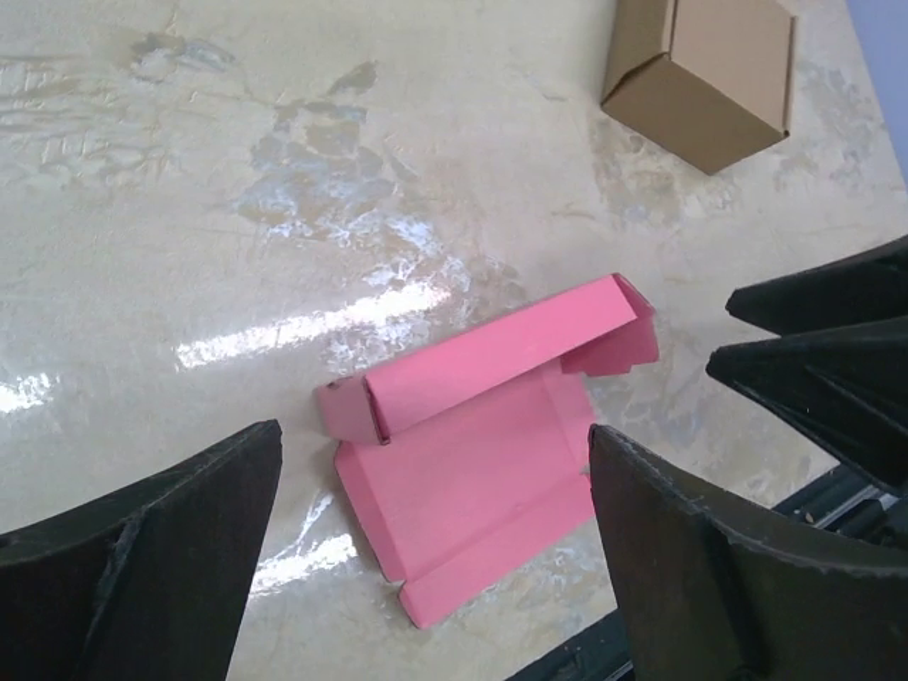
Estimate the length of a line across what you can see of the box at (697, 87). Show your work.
Physical size ≈ 12.7 cm
Endpoints: (605, 87), (790, 87)
Size in the image = 790 - 605 = 185 px
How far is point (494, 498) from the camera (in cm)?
29.7
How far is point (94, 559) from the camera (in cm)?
7.2
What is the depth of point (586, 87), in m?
0.374
